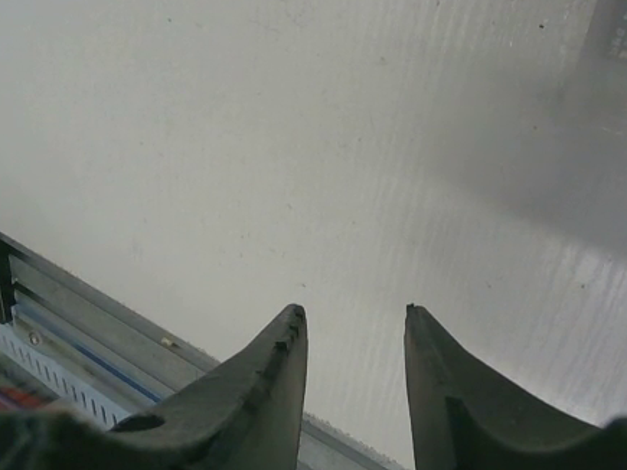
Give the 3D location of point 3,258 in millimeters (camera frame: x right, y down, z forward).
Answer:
(-220, 17, 416)

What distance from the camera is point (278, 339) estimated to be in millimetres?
114

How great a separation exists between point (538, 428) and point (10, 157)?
14.76 inches

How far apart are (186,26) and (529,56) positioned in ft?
0.480

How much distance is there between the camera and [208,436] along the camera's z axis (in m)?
0.063

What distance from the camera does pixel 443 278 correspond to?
20.8 cm

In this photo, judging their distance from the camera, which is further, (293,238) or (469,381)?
(293,238)

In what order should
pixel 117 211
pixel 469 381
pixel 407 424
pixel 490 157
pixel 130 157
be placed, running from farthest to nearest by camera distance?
1. pixel 117 211
2. pixel 130 157
3. pixel 407 424
4. pixel 490 157
5. pixel 469 381

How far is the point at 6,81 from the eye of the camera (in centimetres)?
34.0

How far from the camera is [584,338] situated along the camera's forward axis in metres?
0.182

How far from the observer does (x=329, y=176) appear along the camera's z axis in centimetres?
22.4

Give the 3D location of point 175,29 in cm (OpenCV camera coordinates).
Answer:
(-5.9, -8.8, 24.8)

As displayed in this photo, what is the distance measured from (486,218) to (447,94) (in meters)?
0.044

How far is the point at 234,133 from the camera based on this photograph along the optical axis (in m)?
0.247

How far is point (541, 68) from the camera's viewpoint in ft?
0.541

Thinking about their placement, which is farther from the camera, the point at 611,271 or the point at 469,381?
the point at 611,271

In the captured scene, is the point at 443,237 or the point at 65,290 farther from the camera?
the point at 65,290

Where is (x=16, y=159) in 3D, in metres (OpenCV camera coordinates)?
(-0.183, -0.047, 0.362)

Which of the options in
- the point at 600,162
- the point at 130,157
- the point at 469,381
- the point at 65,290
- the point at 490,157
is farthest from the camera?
the point at 65,290

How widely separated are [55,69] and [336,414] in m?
0.230

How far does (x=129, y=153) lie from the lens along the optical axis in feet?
0.967

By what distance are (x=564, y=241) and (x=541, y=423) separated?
122mm

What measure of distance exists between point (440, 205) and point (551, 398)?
8.2cm
